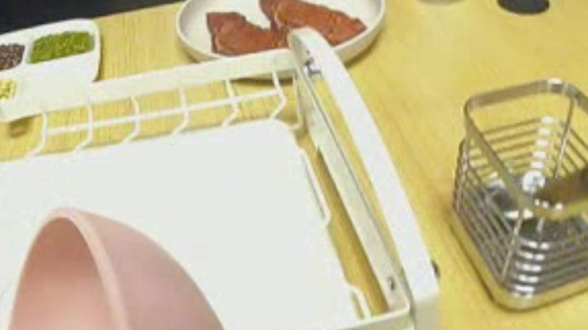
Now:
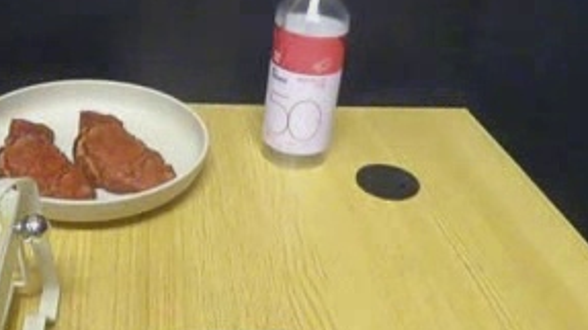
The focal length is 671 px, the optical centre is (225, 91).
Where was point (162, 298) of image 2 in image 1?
[402, 115]
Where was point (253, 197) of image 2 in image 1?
[427, 31]
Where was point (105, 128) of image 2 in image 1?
[288, 2]
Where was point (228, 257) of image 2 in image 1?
[431, 78]
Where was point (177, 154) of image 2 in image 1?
[357, 10]
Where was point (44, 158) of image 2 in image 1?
[253, 35]
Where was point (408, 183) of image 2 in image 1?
[540, 1]
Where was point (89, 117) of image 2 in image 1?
out of view
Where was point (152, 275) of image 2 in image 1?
[385, 100]
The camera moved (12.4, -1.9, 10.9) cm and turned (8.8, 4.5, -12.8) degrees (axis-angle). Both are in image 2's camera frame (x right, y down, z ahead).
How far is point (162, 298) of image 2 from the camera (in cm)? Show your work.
In image 1: (402, 115)
Lens distortion: too large to triangulate
Depth ≈ 38.5 cm
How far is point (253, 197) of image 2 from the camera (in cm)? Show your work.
In image 1: (427, 31)
Lens distortion: too large to triangulate
Depth ≈ 49.6 cm
